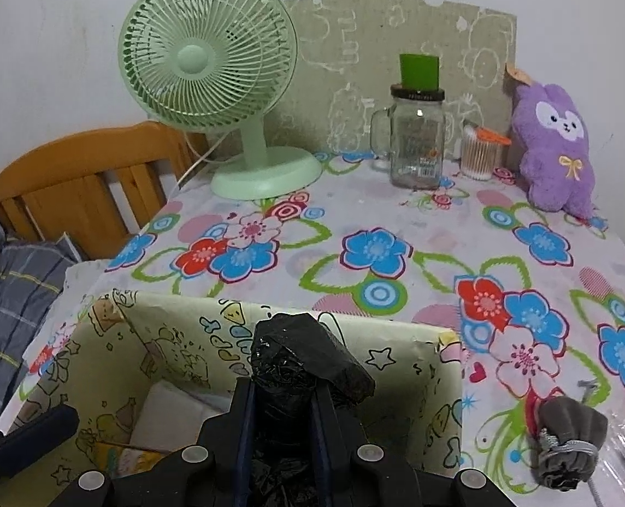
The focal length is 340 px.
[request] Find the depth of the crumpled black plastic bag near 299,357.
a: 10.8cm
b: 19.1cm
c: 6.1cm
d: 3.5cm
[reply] a
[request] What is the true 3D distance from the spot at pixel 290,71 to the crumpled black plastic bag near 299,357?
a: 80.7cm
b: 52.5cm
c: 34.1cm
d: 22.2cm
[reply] c
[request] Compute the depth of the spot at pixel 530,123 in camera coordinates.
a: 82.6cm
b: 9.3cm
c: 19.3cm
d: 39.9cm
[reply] d
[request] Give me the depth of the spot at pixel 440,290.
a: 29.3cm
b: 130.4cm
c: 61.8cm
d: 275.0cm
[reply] a
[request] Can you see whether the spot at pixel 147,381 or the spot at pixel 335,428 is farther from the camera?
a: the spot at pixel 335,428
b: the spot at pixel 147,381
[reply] b
